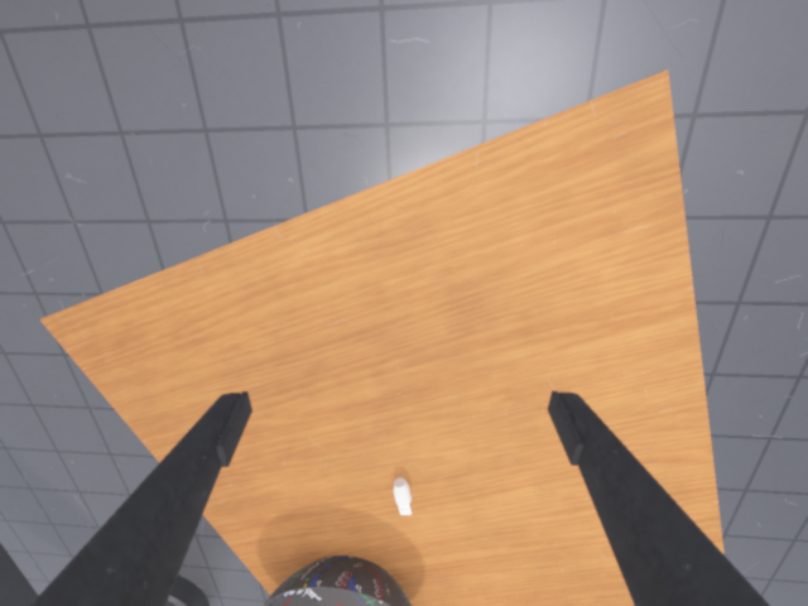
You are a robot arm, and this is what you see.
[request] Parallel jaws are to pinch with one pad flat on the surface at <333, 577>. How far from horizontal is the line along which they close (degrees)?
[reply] 21°
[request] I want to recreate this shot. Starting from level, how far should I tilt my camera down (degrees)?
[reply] 64°
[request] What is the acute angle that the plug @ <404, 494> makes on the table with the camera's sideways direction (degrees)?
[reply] 80°
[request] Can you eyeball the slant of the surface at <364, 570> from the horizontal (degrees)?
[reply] 53°
